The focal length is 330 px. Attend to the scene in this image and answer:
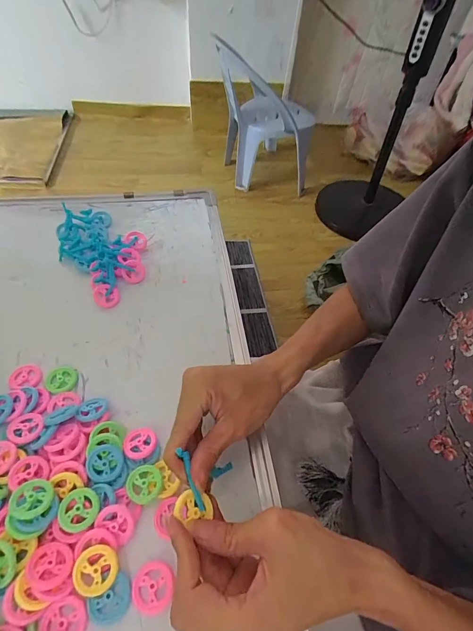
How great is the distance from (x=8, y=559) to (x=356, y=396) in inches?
13.50

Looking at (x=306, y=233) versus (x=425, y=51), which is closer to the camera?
(x=425, y=51)

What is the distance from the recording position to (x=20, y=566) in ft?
0.787

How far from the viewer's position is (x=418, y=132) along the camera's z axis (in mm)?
1413

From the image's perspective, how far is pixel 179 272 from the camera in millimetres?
457

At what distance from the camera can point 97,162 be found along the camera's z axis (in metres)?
1.492

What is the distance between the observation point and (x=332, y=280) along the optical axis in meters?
0.916

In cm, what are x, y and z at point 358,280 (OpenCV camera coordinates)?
(15.0, -4.3, 41.2)

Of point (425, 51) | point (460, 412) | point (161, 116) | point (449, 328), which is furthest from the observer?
point (161, 116)

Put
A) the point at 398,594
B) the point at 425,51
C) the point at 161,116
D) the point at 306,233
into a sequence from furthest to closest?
the point at 161,116, the point at 306,233, the point at 425,51, the point at 398,594

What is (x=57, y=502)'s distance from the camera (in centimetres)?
26.2

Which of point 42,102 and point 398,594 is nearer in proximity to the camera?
point 398,594

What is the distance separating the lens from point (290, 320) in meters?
1.077

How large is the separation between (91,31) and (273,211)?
1.018m

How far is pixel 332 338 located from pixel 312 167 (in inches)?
53.03

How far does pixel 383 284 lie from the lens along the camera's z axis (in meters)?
0.382

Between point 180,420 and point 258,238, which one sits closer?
point 180,420

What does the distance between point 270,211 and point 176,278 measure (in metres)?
1.036

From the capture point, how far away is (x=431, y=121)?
1.424 metres

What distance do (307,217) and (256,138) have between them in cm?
37.2

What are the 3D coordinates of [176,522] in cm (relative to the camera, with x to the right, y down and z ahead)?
(-3.8, 13.3, 21.5)

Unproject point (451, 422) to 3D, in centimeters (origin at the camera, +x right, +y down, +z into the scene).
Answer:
(16.1, 7.9, 24.9)

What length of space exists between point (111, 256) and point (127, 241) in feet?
0.120
